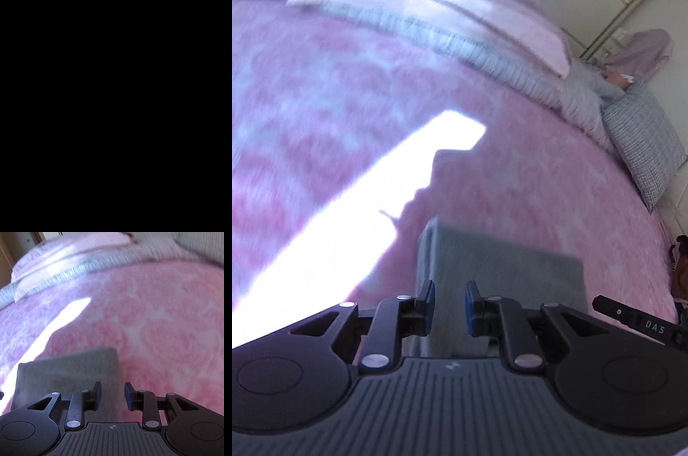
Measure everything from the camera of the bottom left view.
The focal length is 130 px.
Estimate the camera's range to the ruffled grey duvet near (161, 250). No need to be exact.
I'd estimate 52 centimetres.
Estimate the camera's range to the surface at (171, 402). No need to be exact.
I'd estimate 7 centimetres.
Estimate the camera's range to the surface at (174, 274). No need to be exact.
I'd estimate 45 centimetres.
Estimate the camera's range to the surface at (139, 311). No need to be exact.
I'd estimate 34 centimetres.
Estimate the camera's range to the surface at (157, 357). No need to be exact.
I'd estimate 24 centimetres.
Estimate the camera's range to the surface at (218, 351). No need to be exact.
I'd estimate 21 centimetres.
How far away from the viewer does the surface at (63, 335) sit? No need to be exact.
About 35 centimetres.
